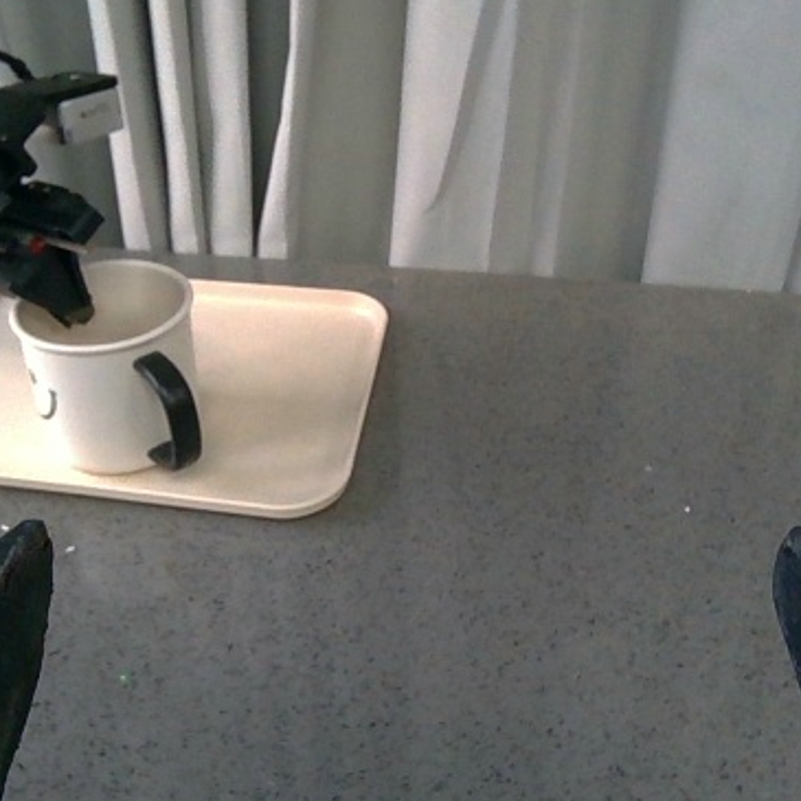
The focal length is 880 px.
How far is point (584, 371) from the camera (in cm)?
55.8
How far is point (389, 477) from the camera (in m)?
0.471
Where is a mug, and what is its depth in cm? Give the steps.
Location: (115, 376)
Opposite edges: (30, 372), (194, 361)
Size in pixels = √((194 − 30)² + (372 − 361)²) = 164 px
Actual size ≈ 8.3 cm
Depth = focal length × actual size ÷ size in pixels = 880 × 8.3 ÷ 164 = 44.5 cm
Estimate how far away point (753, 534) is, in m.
0.431
